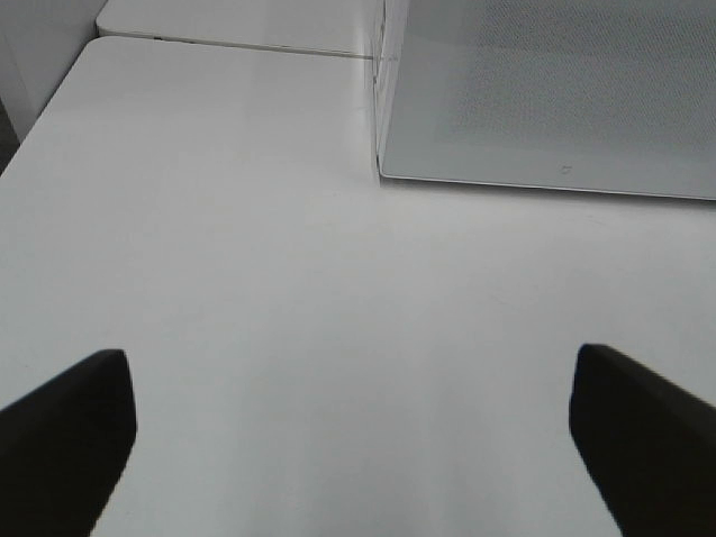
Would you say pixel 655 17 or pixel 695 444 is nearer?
pixel 695 444

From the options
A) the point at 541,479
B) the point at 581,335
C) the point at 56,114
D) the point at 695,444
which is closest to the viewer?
the point at 695,444

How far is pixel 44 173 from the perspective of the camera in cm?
51.2

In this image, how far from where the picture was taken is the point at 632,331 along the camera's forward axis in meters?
0.453

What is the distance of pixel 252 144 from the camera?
22.27 inches

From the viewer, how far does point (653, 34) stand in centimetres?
41.3

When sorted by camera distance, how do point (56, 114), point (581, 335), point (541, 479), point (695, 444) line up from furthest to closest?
point (56, 114)
point (581, 335)
point (541, 479)
point (695, 444)

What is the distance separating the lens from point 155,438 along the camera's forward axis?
367mm

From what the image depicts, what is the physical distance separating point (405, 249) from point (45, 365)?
0.949ft

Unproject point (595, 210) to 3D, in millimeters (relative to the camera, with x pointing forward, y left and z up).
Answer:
(541, -231, 57)

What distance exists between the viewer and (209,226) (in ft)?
1.602

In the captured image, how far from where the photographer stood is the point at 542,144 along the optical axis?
494 millimetres

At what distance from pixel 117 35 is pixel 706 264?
0.695 metres

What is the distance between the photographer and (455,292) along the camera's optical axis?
462 mm

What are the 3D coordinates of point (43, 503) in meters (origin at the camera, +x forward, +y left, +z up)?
(0.089, 0.049, -0.037)

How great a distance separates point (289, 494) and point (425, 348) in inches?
5.67

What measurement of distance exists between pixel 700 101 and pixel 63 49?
2.080 ft

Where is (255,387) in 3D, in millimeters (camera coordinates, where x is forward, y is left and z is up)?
(396, 72, -83)

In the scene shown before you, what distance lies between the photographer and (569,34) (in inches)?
16.28

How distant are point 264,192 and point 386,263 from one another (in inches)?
5.44

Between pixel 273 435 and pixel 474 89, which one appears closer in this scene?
pixel 273 435

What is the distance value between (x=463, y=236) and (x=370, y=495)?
244 mm

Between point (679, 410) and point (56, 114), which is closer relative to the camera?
point (679, 410)
